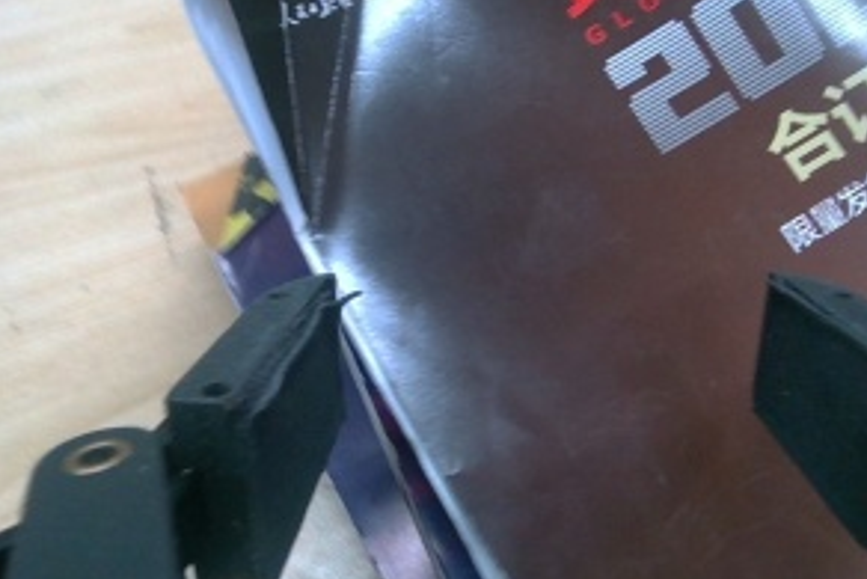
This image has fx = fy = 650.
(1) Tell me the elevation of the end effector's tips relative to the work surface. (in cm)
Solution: 5.3
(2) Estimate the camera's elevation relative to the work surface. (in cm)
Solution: 14.9
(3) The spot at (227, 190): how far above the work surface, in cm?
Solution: 2.4
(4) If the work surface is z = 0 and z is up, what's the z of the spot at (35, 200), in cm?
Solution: 0.0
